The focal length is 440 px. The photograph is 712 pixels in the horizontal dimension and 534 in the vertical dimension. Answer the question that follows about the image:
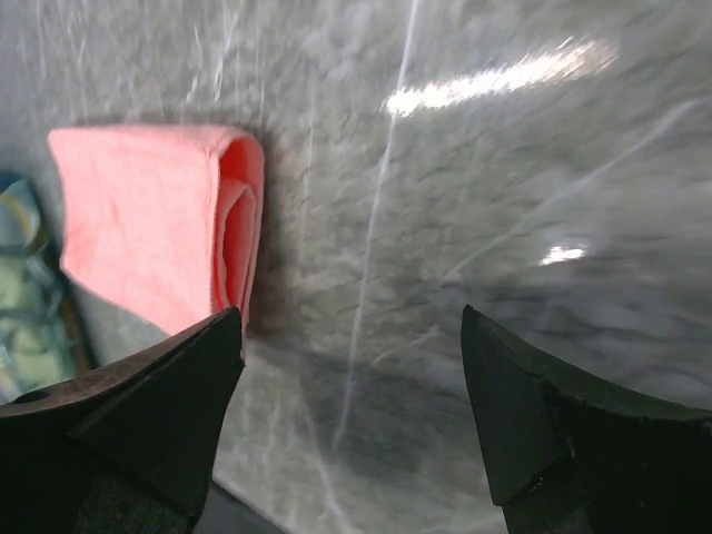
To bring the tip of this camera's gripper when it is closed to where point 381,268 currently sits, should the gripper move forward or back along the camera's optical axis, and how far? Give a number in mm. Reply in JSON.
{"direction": "forward", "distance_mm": 33}

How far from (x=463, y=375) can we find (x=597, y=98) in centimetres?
10.7

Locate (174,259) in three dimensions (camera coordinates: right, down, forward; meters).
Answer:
(-0.110, -0.003, 0.252)

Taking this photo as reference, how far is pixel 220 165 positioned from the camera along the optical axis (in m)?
0.197

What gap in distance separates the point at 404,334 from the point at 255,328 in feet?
0.380

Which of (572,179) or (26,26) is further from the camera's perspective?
(26,26)

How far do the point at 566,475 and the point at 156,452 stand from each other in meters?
0.078

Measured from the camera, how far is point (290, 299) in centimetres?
23.1

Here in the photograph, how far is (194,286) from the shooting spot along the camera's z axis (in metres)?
0.241

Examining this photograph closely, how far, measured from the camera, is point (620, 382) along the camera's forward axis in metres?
0.132

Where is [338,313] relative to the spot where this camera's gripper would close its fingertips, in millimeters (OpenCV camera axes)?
(-7, 5, 60)

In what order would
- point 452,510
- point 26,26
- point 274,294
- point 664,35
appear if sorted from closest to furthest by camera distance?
point 664,35
point 452,510
point 274,294
point 26,26

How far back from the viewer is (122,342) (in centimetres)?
44.9

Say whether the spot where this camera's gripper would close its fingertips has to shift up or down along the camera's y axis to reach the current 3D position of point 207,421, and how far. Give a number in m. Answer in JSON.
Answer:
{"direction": "down", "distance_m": 0.023}

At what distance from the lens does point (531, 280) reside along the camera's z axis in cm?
14.1

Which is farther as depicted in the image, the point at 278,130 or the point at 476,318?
the point at 278,130

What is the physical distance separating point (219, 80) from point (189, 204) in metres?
0.063

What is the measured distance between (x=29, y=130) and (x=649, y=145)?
0.546 m

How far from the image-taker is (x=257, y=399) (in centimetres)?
29.1

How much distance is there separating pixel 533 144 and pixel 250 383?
0.769ft

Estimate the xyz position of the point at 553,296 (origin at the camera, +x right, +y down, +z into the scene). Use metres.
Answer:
(0.060, 0.010, 0.138)

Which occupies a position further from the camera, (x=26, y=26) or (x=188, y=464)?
(x=26, y=26)

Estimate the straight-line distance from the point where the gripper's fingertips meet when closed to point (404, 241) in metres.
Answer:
0.040

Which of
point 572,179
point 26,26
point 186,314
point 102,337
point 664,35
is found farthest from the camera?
point 102,337

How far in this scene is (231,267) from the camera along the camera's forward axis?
0.217 meters

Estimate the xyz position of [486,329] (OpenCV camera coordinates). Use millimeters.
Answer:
(33, 18, 118)

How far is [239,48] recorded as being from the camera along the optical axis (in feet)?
0.655
